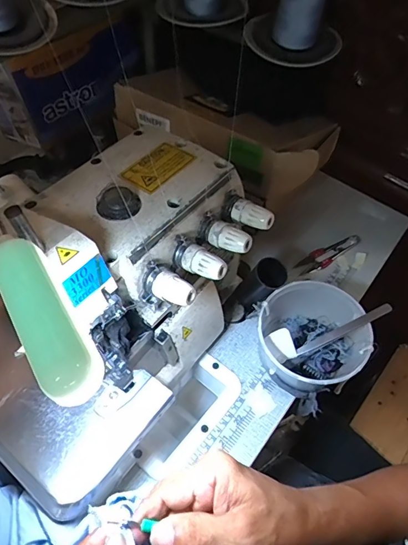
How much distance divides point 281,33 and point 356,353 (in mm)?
371

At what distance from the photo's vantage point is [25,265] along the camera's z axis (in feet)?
0.594

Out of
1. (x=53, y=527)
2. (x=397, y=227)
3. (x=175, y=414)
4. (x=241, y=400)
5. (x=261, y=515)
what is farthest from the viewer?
(x=397, y=227)

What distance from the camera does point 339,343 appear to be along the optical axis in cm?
44.3

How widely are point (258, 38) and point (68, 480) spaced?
1.686 feet

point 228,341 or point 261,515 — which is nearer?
point 261,515

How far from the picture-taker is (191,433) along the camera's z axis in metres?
0.412

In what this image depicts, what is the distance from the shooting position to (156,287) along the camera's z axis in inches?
12.43

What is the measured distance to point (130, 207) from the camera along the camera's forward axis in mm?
328

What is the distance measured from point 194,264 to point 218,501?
167mm

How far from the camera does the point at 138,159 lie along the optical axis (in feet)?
1.192

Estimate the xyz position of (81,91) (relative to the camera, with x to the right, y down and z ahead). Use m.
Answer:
(-0.186, -0.273, 0.614)

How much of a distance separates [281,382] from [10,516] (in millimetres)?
272

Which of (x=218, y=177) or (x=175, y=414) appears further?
(x=175, y=414)

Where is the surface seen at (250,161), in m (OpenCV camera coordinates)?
(0.055, -0.133, 0.485)

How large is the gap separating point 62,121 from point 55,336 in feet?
1.756

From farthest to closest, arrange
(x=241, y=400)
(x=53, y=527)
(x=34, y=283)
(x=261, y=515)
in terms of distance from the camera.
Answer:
(x=241, y=400)
(x=53, y=527)
(x=261, y=515)
(x=34, y=283)

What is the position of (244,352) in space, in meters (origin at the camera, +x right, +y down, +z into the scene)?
(0.046, 0.092, 0.466)

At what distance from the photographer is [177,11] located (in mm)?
527

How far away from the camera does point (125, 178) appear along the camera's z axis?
0.347 metres

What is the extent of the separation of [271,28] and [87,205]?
332 mm

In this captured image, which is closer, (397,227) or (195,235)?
(195,235)

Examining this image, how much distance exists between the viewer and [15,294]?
0.570 feet
